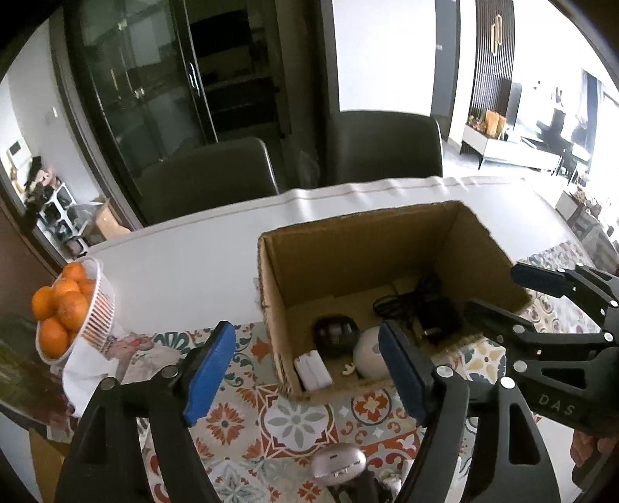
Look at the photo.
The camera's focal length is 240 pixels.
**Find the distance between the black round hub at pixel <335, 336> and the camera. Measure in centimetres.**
Maybe 25.9 centimetres.

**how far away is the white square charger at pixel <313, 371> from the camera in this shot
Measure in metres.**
Estimated at 0.229 metres.

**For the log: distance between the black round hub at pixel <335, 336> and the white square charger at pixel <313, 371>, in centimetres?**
Best guess: 4.9 centimetres.

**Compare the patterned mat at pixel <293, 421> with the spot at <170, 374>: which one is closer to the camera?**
The spot at <170, 374>, I think.

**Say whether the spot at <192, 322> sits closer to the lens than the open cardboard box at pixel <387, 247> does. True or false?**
false

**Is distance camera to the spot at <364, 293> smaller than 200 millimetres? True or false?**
false

